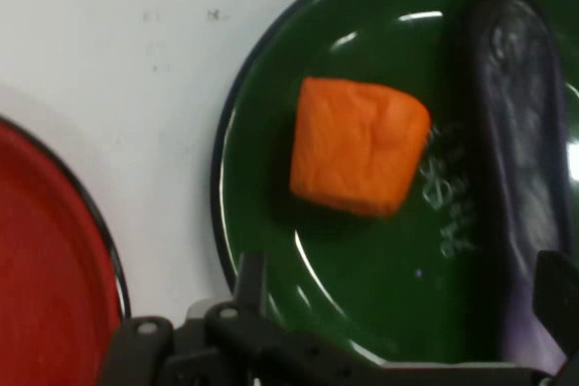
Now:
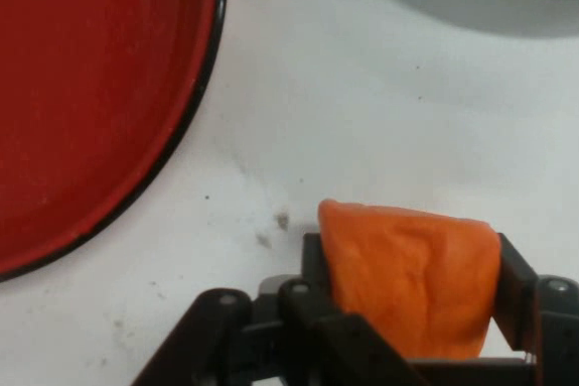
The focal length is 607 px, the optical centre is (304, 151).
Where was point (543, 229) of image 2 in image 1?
out of view
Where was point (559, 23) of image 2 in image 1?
out of view
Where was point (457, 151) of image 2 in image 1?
out of view
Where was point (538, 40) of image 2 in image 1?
out of view
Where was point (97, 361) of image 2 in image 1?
out of view
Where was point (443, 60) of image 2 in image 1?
out of view
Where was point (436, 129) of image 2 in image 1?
out of view
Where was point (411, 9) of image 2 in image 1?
out of view
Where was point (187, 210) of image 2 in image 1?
out of view
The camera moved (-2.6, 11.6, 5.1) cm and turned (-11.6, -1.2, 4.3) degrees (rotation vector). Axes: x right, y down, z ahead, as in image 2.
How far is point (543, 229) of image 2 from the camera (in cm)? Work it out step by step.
Same point in image 1: out of view, so can't triangulate
Estimated depth ≈ 22.9 cm
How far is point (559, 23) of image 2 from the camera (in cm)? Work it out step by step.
Same point in image 1: out of view, so can't triangulate
Estimated depth ≈ 22.8 cm
